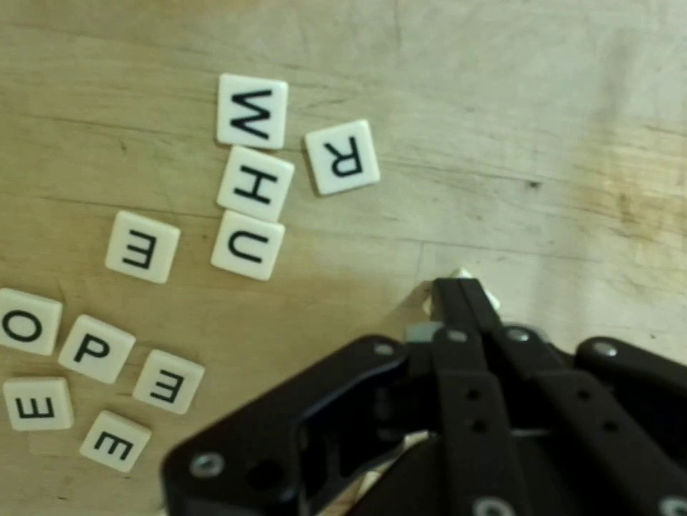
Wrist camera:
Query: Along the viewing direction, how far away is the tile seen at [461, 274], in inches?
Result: 6.7 in.
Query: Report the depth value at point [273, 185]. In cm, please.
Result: 15.5 cm.
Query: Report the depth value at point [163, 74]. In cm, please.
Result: 14.8 cm.
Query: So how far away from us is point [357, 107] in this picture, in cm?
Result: 15.3 cm.
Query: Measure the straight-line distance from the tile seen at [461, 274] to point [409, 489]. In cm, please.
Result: 9.8 cm.
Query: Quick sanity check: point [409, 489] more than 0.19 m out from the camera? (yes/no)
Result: No.
